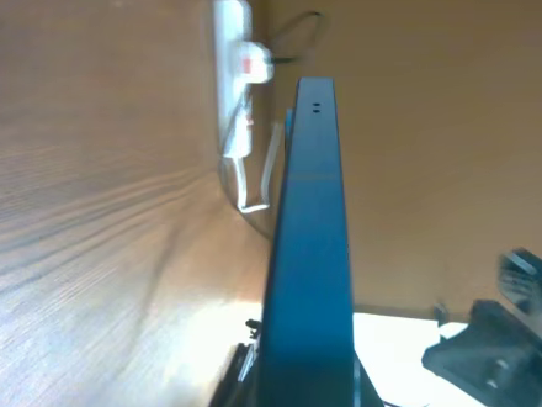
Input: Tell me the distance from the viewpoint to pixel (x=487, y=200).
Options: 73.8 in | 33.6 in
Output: 33.6 in
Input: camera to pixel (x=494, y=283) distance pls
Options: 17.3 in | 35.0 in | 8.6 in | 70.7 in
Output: 35.0 in
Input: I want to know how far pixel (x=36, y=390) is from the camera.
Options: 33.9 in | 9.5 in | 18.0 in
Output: 9.5 in
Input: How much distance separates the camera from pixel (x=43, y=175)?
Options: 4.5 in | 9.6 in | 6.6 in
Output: 9.6 in
